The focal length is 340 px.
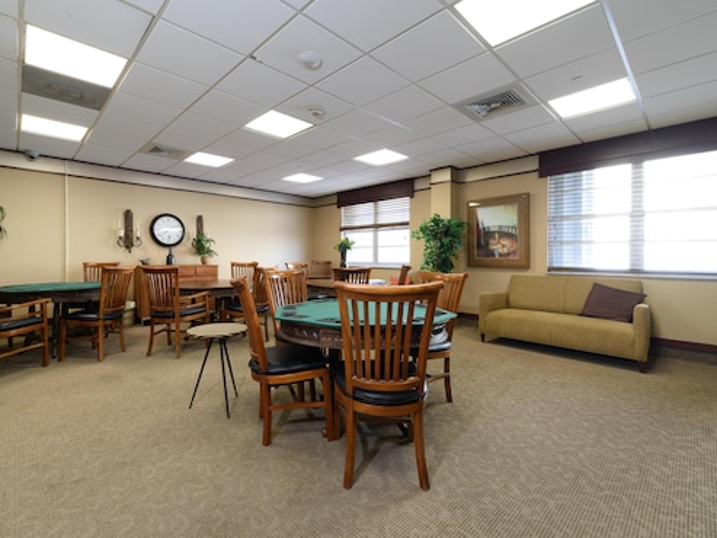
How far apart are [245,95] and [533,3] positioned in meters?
2.33

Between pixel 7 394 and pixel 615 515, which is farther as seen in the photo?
pixel 7 394

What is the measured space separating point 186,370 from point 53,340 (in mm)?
1929

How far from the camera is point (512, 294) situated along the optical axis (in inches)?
209

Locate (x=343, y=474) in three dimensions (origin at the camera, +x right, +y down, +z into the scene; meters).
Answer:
(-0.09, 1.08, 1.81)

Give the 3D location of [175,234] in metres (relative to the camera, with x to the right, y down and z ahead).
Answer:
(-3.52, -0.65, 6.21)

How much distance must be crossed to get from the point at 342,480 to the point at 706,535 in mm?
1538

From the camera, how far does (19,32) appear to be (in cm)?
211

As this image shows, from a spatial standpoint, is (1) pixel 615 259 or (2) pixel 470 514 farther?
(1) pixel 615 259

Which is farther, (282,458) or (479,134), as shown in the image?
(479,134)

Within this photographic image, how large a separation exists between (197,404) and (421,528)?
1.85 meters

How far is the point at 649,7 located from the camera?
229 cm

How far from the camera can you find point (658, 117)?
407cm

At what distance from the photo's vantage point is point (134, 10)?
6.57 feet

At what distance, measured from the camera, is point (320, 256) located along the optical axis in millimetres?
8519

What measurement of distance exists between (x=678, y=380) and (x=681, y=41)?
9.50 ft

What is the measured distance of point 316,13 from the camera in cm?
214

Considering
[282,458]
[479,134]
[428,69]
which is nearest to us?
[282,458]

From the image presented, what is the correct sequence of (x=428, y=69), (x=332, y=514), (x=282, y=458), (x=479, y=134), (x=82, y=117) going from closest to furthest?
(x=332, y=514) → (x=282, y=458) → (x=428, y=69) → (x=82, y=117) → (x=479, y=134)

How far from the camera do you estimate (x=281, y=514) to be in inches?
59.9

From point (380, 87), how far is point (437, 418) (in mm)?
2798

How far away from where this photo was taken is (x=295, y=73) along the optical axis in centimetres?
282

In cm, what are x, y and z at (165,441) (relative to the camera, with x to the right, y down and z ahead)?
(-122, 108, 204)
